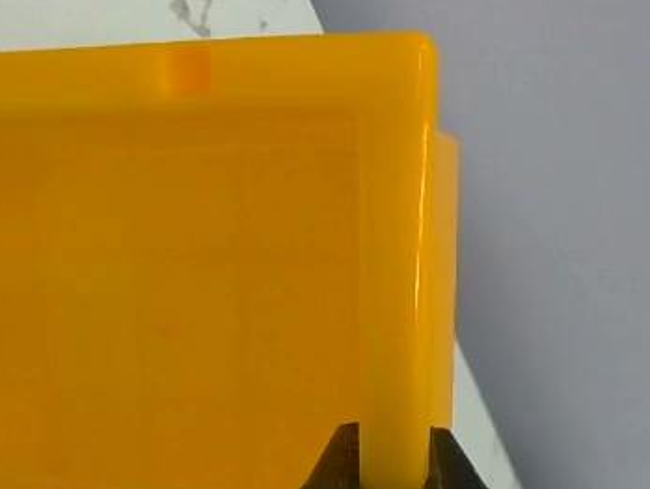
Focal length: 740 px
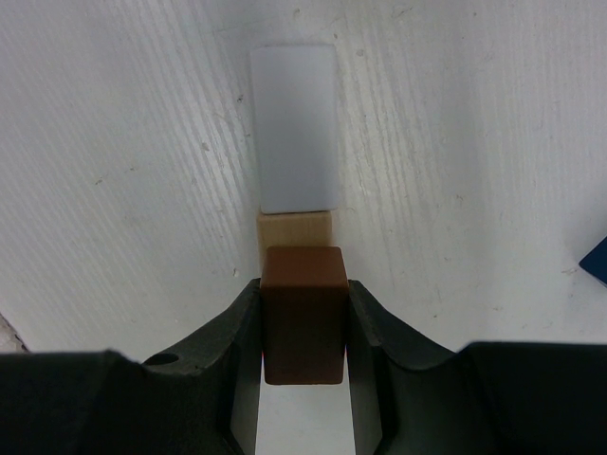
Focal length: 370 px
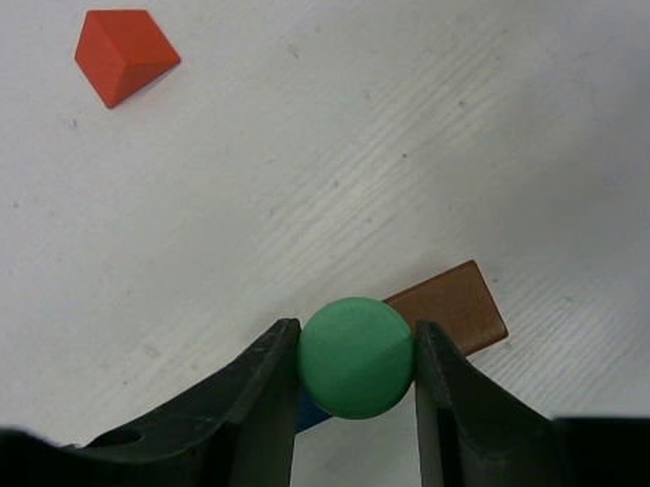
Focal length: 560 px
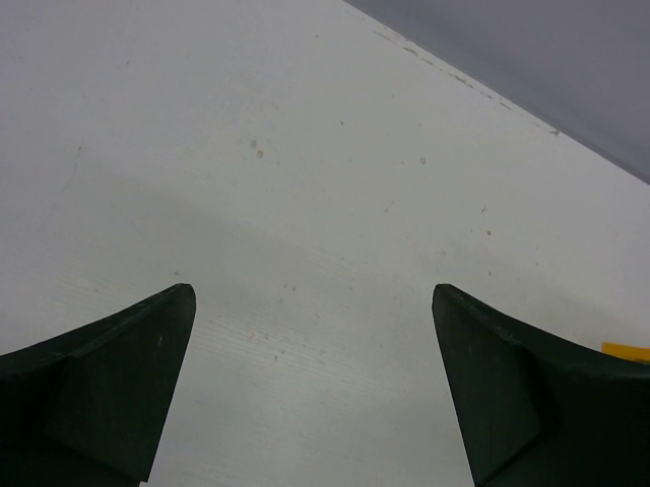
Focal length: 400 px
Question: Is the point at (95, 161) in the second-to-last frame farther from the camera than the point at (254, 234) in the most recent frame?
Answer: no

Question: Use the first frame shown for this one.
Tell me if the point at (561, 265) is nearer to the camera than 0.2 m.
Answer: no

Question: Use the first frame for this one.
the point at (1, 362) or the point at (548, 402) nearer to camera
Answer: the point at (1, 362)

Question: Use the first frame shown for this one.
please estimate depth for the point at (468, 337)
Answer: 0.519 m

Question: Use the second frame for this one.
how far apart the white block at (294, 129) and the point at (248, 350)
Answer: 0.083 m

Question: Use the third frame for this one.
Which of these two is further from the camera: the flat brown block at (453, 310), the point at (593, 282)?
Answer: the point at (593, 282)

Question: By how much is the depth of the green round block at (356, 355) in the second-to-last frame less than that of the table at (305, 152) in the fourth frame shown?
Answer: 0.258 m

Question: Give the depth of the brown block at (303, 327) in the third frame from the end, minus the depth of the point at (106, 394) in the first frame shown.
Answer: -0.080 m

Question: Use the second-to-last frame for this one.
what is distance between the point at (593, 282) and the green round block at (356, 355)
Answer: 0.157 m

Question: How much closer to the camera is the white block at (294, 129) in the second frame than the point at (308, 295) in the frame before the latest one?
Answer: 0.111 m

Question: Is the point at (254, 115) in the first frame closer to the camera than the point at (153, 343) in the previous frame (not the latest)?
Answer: yes

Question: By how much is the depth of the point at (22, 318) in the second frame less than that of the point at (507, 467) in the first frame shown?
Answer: 0.349 m

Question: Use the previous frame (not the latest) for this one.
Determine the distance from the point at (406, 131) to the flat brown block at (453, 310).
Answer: 0.098 m

